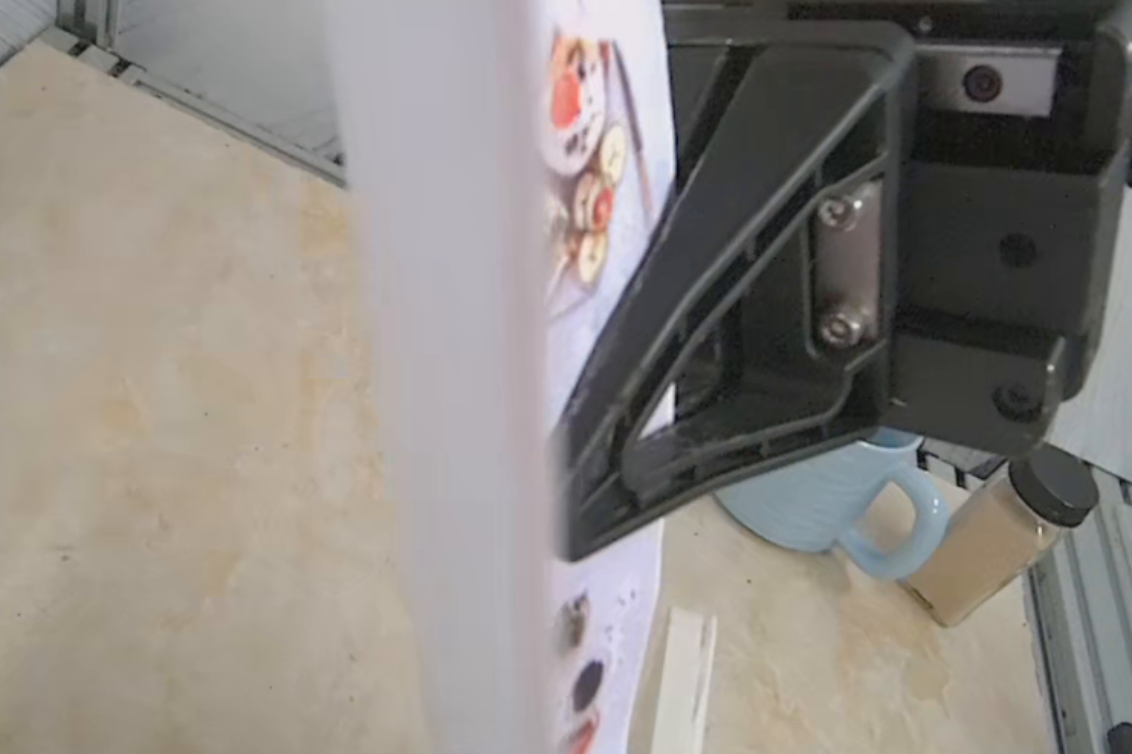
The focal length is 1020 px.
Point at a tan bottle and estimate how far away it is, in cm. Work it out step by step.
Location: (1044, 493)
Endpoints: (921, 600), (1079, 462)
Span in the image = √((1079 − 921)² + (600 − 462)²) = 210 px
Real span ≈ 10.7 cm
Distance = focal length × real span ÷ span in the image = 1020 × 10.7 ÷ 210 = 52.0 cm
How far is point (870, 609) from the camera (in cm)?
56.9
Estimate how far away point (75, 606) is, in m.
0.427
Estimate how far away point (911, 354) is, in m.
0.169
